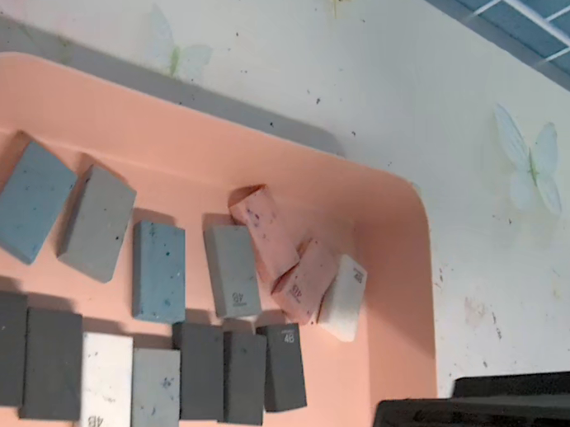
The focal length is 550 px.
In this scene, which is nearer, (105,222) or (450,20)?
(105,222)

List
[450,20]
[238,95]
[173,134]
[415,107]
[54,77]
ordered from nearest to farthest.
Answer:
[54,77]
[173,134]
[238,95]
[415,107]
[450,20]

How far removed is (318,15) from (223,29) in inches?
3.36

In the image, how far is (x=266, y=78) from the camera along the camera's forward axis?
14.22 inches

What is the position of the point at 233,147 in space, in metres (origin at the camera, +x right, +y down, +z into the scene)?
(-0.028, -0.029, 0.288)

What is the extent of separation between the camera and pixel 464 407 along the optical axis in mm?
228

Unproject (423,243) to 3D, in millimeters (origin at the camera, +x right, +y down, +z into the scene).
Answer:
(76, 20, 351)

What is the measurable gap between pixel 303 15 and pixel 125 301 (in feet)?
0.74

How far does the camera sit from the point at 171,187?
28.9cm

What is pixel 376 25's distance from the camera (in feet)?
1.48

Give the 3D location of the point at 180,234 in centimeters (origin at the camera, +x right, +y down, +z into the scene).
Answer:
(-5.2, 1.0, 27.2)

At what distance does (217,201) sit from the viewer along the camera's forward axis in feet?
1.00

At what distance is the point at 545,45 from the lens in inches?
25.65

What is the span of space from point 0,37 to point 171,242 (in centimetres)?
11.4

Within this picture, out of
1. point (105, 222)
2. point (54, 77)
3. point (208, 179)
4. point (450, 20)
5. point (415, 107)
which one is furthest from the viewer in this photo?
point (450, 20)

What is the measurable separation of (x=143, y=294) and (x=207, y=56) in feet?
0.47

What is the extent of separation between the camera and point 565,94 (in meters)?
0.64

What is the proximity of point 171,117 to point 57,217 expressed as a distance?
6.6 centimetres

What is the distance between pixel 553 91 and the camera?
627mm

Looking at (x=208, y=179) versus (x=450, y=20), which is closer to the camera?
(x=208, y=179)

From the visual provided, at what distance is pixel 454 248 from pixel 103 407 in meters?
0.32

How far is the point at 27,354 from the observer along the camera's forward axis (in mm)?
204

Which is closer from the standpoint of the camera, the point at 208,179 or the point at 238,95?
the point at 208,179
